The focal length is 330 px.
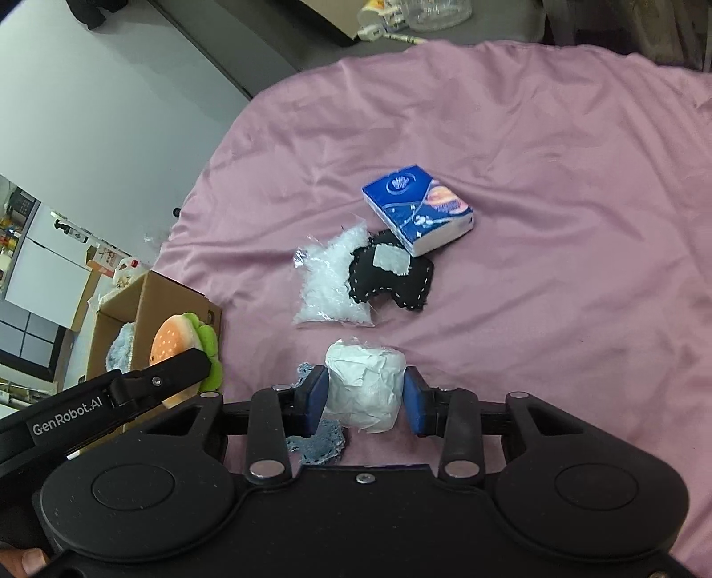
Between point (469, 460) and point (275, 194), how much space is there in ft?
1.13

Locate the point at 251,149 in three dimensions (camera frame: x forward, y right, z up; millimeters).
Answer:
(411, -159, 201)

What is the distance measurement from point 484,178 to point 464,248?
6.2 centimetres

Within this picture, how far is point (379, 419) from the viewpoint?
0.425 ft

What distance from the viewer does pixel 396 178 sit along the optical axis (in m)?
0.24

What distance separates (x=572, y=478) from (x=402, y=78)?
0.39 meters

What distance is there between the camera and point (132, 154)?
1.02 meters

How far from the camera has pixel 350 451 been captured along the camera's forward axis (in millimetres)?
197

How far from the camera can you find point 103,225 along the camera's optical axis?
101.5 cm

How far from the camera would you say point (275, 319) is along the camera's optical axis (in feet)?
0.92

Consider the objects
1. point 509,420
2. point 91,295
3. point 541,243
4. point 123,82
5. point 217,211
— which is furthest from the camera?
point 91,295

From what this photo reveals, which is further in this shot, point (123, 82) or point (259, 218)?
point (123, 82)

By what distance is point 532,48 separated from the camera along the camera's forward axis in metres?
0.24

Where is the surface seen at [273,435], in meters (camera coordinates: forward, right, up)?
(0.069, -0.021, -0.032)

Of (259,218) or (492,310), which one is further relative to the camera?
(259,218)

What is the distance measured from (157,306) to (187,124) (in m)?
1.34

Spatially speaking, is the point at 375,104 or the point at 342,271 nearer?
the point at 342,271

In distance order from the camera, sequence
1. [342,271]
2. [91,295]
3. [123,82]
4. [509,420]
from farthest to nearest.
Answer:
[91,295] → [123,82] → [342,271] → [509,420]

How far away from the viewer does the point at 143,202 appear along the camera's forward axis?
1136 millimetres

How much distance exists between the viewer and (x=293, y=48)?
498 mm

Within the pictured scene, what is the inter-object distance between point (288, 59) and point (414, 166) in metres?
0.47

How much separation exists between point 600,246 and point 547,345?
71 millimetres

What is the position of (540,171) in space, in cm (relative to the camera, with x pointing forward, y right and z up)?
(20.2, 12.5, 8.8)
